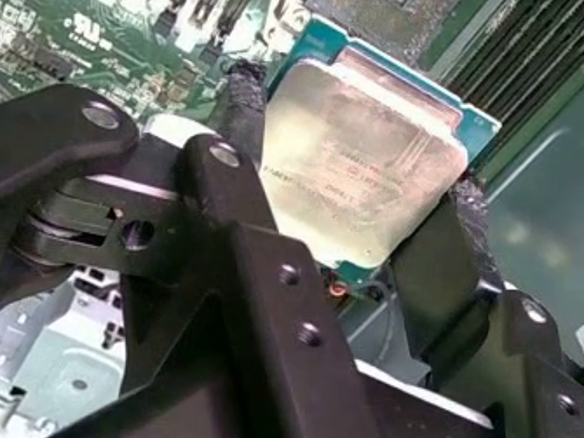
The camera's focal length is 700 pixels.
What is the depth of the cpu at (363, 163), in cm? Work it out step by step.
True span: about 4.2 cm
Edge pixels: (266, 103), (432, 205)
Span in pixels = sqrt((432 - 266)^2 + (205 - 103)^2) = 195 px
Distance from the camera = focal length * true span / span in pixels = 700 * 4.2 / 195 = 15.1 cm
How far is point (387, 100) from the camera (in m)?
0.14
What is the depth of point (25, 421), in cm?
29.6
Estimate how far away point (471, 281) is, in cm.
12.9
